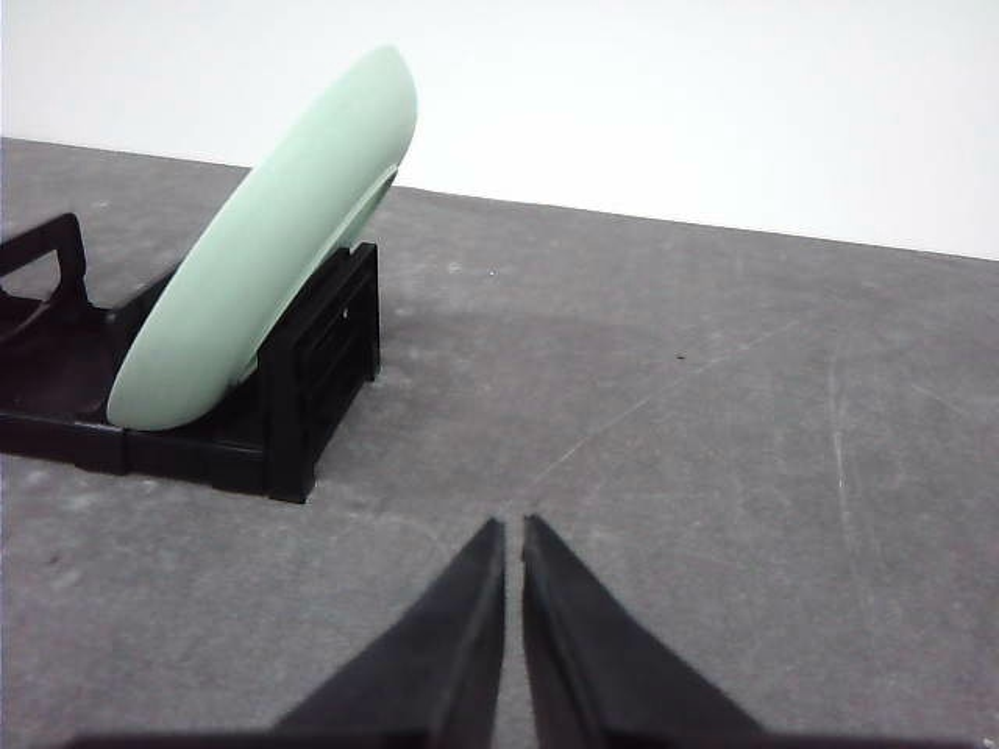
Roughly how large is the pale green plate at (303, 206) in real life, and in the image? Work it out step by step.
Real span ≈ 17.5 cm
Edges: (127, 426), (408, 73)
Span in pixels = √((408 − 127)² + (426 − 73)²) = 451 px
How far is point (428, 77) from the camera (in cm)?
67.0
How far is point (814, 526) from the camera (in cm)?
32.6
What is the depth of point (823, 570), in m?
0.303
